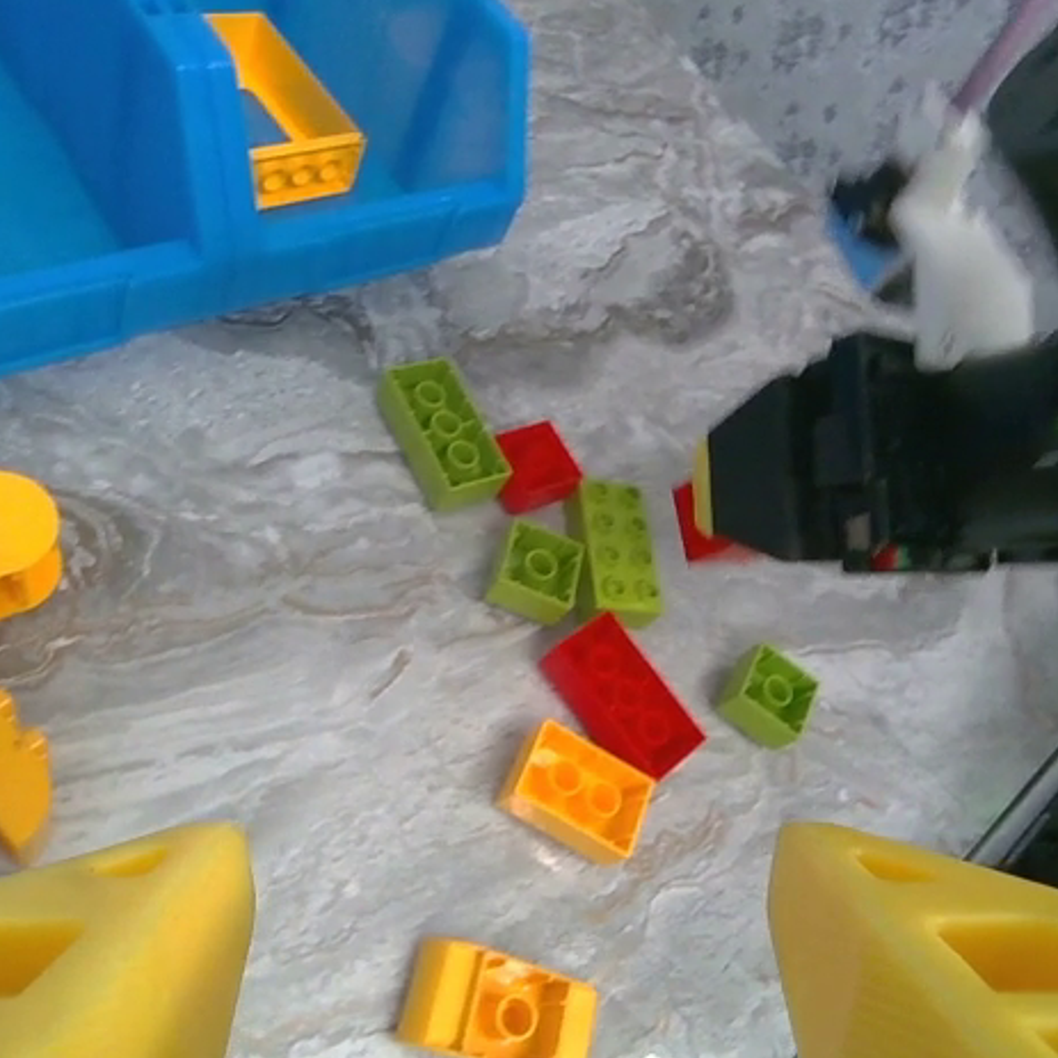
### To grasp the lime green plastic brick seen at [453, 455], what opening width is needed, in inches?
roughly 1.5 inches

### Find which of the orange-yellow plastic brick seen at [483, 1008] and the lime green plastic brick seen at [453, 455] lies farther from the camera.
the lime green plastic brick

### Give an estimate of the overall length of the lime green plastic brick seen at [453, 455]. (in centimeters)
roughly 6.8 centimeters

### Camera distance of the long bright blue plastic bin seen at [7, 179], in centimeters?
roughly 38.2 centimeters

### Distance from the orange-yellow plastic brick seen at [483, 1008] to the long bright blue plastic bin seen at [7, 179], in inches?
roughly 14.9 inches

